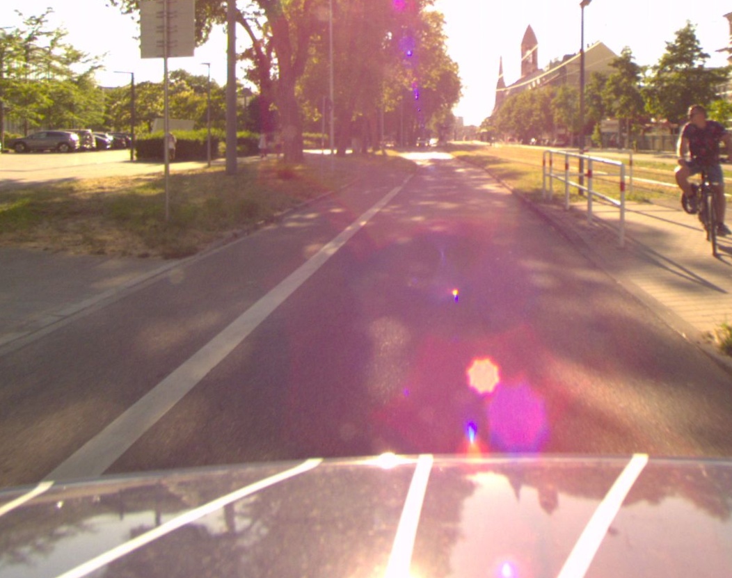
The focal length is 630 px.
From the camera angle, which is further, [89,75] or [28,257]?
[89,75]

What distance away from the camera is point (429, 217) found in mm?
13121

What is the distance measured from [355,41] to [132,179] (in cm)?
1657

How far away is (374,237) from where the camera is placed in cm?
1107

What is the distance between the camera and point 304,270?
857 cm

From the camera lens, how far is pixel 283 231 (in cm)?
1218

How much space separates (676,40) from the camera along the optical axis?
148 ft

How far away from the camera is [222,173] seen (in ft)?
83.8

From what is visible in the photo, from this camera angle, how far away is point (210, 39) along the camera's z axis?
91.5 ft

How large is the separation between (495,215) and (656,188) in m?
6.75

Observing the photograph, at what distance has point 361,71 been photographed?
38965 millimetres

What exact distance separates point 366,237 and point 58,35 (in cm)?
5339

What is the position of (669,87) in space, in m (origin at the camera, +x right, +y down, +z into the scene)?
(23.85, -15.40, 45.51)

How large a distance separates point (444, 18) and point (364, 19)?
32214 millimetres

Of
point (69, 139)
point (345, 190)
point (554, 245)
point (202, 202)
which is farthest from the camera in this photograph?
point (69, 139)

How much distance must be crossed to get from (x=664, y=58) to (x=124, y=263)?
4817 cm

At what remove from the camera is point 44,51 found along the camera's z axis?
5680cm

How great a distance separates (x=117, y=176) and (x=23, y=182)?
3.55 meters

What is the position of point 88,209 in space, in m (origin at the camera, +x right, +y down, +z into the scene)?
(-5.85, -1.78, 14.09)

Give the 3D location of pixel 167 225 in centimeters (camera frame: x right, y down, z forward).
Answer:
(-326, -112, 1098)

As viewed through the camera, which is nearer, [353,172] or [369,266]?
[369,266]

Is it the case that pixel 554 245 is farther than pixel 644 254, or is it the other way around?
pixel 554 245

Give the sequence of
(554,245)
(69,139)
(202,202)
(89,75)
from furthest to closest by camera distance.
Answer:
(89,75)
(69,139)
(202,202)
(554,245)
